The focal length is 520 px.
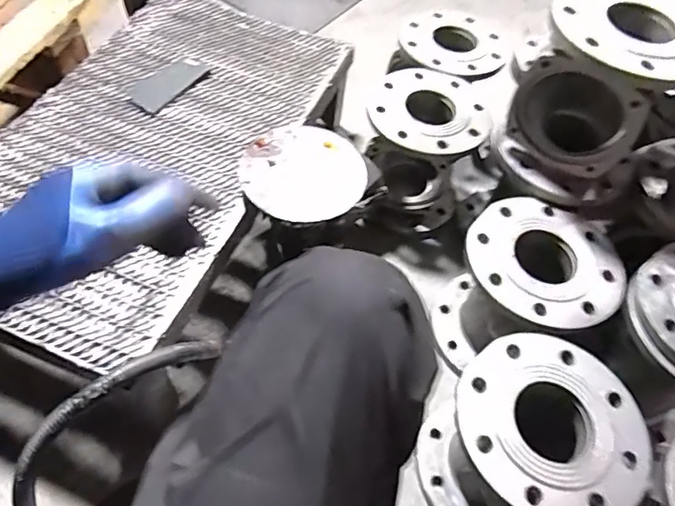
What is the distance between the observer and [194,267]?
2.133 feet

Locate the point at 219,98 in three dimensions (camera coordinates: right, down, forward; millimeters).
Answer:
(-191, -250, 829)

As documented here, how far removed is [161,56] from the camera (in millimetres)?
860

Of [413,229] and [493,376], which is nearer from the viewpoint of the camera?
[493,376]

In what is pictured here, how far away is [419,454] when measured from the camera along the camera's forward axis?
0.75 m

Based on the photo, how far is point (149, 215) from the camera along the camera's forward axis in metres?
0.32

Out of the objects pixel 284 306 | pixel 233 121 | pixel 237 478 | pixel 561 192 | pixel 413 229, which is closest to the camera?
pixel 237 478

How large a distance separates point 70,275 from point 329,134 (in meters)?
0.49

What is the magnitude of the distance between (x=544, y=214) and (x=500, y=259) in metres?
0.11

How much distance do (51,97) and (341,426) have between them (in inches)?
28.74

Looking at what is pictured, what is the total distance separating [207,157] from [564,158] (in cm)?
49.9

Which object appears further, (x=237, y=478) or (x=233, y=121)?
(x=233, y=121)

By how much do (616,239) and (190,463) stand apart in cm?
73.5

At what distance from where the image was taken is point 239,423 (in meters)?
0.32

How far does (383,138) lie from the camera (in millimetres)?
830

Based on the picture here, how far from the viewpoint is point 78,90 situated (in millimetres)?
799

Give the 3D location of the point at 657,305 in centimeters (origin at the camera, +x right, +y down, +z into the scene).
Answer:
(36.9, 5.9, 62.5)

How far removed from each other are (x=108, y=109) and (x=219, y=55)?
0.693 feet

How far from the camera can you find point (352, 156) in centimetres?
72.0

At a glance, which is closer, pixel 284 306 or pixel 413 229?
pixel 284 306

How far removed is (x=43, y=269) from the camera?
29.0 centimetres

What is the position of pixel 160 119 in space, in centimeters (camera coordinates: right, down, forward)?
(-27.5, -20.8, 79.4)

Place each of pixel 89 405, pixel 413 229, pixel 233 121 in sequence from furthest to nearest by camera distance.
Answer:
1. pixel 413 229
2. pixel 233 121
3. pixel 89 405
